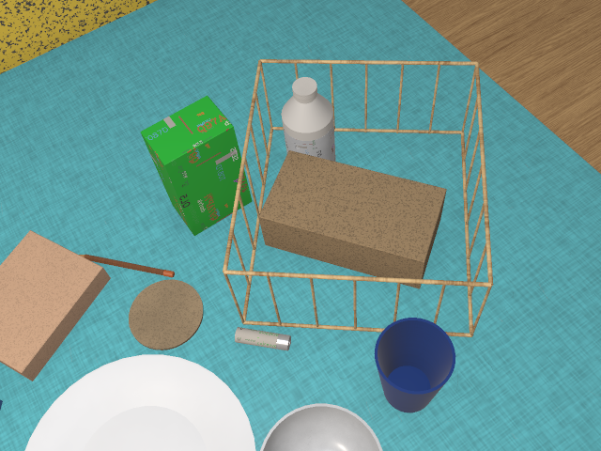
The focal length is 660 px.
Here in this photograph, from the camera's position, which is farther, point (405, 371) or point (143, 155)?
point (143, 155)

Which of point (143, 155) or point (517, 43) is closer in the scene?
point (143, 155)

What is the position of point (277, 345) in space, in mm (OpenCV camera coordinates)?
(-27, 141, 773)

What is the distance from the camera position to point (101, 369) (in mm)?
766

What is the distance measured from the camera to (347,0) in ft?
3.597

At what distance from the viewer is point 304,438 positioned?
71.9 cm

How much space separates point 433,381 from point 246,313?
23.7 centimetres

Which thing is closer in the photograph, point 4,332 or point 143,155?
point 4,332

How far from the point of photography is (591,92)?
1783 millimetres

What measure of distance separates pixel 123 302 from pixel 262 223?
20.5 centimetres

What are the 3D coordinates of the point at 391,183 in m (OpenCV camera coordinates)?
(0.112, -0.052, 0.812)

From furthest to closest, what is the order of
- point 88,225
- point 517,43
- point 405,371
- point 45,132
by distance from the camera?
point 517,43
point 45,132
point 88,225
point 405,371

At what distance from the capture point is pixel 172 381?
0.761m

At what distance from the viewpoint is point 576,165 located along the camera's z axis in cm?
89.1

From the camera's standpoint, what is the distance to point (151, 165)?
3.103ft

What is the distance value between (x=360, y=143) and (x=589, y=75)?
1.167m

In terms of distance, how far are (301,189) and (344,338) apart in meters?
0.190

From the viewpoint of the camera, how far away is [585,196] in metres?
0.864

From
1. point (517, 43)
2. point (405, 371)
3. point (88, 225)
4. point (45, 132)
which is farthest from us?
point (517, 43)

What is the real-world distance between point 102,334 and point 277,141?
1.177ft

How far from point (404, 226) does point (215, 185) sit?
9.42 inches

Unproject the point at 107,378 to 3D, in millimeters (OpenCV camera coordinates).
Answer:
(-224, 177, 764)

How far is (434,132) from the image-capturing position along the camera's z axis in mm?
934
